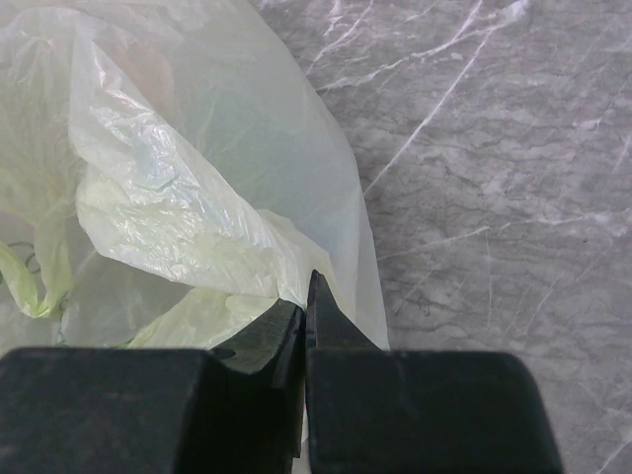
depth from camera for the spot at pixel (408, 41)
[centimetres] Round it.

The camera is separated from the spot at pixel (408, 41) by 31 centimetres.

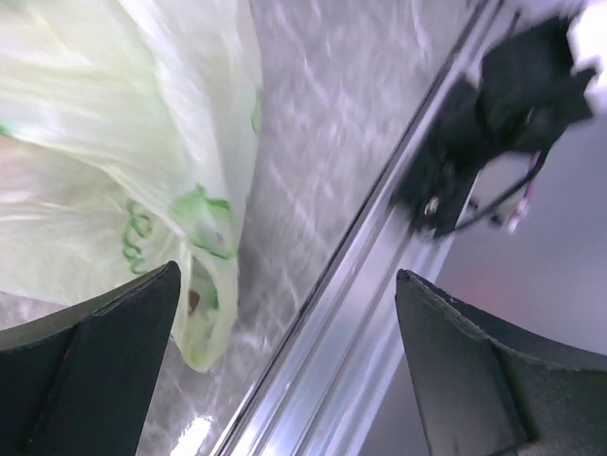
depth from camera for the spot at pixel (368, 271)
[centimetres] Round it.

The camera is separated from the spot at pixel (368, 271) by 34 centimetres.

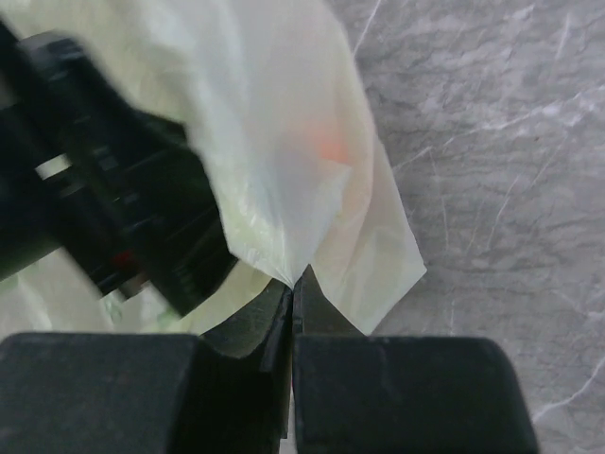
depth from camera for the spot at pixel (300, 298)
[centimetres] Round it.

The camera is separated from the spot at pixel (300, 298) by 10 centimetres.

